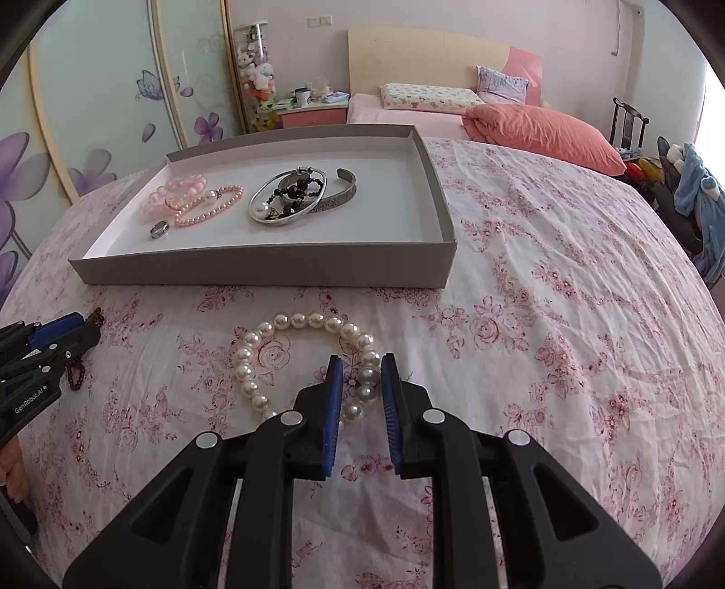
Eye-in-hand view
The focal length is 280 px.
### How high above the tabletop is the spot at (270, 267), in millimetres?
20 mm

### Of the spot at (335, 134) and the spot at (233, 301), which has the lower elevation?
the spot at (233, 301)

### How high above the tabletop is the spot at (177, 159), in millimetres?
24 mm

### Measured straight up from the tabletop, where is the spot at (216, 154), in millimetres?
19 mm

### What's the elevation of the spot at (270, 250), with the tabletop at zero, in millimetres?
32 mm

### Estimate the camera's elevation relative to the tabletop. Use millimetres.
122 mm

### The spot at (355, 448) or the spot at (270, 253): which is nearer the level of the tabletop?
the spot at (355, 448)

